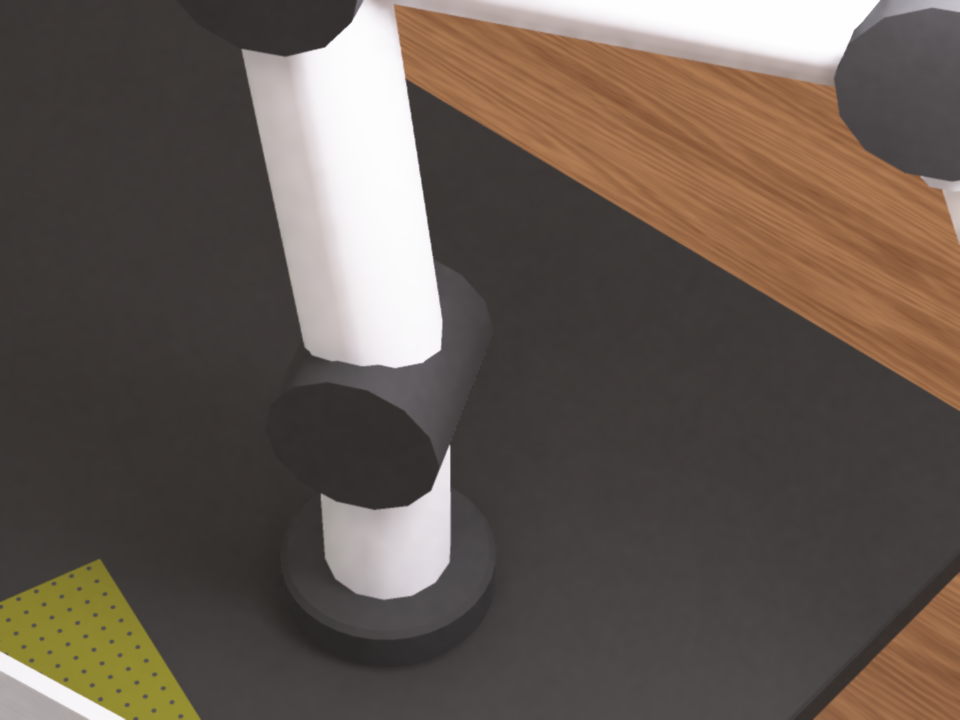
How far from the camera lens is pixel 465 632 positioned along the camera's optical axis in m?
1.478

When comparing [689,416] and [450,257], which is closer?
[689,416]

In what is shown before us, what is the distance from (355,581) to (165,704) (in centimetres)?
13.8

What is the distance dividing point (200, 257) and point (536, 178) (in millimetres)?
261

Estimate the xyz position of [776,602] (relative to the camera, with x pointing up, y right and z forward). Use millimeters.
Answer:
(-154, 189, 1509)

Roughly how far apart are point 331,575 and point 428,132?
46.8cm

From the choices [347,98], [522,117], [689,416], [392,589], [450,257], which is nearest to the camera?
[347,98]

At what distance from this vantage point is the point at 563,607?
1506mm

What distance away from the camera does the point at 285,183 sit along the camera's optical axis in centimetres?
124.0

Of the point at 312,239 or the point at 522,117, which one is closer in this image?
the point at 312,239

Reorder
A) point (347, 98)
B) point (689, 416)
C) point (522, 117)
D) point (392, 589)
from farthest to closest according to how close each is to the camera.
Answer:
point (522, 117) > point (689, 416) > point (392, 589) > point (347, 98)

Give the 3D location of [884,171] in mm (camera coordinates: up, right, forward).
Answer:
(241, 518, 3032)

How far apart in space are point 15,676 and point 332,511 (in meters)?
0.219

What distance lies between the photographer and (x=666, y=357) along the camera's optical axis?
165.9 cm

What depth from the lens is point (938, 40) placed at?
1.101 meters

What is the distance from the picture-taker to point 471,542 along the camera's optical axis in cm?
149.7

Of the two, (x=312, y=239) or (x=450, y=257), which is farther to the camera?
(x=450, y=257)

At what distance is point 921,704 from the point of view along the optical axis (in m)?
2.457

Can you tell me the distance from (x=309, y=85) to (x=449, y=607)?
0.409m

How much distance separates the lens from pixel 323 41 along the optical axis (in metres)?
1.134

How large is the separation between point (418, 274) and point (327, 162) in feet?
0.352

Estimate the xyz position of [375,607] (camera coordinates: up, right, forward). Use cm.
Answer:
(-15.3, -6.4, 146.1)

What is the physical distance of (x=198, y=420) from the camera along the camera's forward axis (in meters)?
1.616
